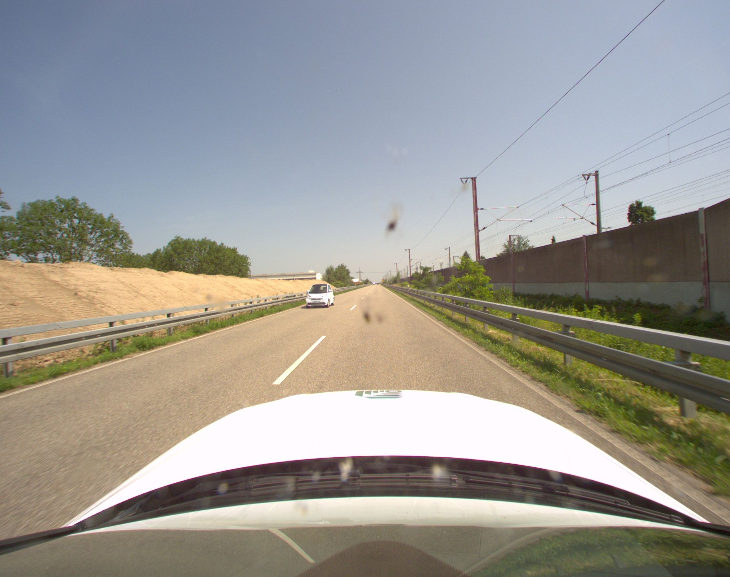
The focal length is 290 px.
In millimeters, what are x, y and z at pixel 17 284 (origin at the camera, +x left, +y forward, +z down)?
(10475, 9039, -113)

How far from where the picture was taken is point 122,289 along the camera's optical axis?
12.4m

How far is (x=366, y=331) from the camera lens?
29.8 ft

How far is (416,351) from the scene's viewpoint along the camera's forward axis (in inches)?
253

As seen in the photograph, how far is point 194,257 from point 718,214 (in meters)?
42.8

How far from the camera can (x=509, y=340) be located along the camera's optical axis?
7.01 metres

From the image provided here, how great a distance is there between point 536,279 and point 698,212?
9.59 metres

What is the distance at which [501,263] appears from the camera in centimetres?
2294

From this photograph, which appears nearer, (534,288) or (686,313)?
(686,313)

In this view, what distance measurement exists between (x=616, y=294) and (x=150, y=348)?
54.8ft

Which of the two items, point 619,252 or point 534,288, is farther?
point 534,288

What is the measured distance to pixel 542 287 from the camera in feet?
56.7

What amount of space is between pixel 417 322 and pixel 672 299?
877 centimetres

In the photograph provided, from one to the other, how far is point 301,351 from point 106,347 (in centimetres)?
562

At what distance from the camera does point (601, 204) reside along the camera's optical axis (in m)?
27.5

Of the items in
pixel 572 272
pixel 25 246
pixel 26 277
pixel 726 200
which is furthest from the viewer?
pixel 25 246

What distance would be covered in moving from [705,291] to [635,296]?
2454mm

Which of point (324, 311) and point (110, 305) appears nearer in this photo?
point (110, 305)

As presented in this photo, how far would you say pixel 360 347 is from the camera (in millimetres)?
6905

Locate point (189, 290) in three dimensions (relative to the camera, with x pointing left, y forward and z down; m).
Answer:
(9.92, 16.70, 0.10)

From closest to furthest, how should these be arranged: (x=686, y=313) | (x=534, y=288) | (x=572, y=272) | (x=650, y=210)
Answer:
(x=686, y=313) < (x=572, y=272) < (x=534, y=288) < (x=650, y=210)

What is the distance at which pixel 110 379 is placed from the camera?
16.6 ft

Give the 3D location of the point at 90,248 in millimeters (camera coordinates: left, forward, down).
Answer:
(22470, 24273, -3241)
